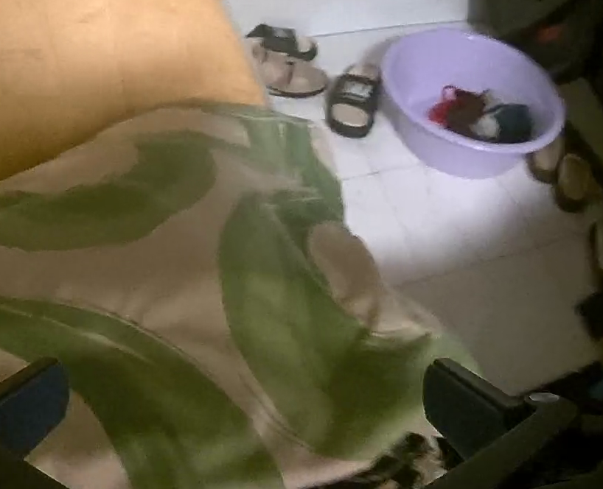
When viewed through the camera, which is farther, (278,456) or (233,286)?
(233,286)

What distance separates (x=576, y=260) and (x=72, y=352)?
1.22 metres

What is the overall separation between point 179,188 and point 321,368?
115mm

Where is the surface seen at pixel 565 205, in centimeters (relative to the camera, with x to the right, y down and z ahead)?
(65.1, -9.3, 125.7)

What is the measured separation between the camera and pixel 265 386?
201 millimetres

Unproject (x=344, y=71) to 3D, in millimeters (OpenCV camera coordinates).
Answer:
(124, -474, 1478)

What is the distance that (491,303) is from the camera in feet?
3.67

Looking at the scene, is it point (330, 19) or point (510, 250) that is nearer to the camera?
point (510, 250)

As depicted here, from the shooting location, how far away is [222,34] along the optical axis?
1.274ft

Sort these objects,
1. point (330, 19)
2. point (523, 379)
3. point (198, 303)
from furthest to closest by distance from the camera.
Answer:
1. point (330, 19)
2. point (523, 379)
3. point (198, 303)

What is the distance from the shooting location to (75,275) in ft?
0.73

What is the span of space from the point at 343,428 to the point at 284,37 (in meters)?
1.42

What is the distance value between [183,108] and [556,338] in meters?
0.99

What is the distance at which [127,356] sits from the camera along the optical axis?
0.20m

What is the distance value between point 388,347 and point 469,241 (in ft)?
3.39

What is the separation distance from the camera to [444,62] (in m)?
1.40

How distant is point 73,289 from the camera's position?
21.7cm

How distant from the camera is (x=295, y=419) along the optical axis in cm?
19.6

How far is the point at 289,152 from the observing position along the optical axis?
360mm

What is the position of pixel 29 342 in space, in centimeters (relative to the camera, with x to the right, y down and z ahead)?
(-10.7, 4.0, 20.1)

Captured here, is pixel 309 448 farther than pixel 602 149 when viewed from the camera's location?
No

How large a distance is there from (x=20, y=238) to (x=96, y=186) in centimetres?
5.0

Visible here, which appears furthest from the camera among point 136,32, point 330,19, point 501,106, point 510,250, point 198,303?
point 330,19
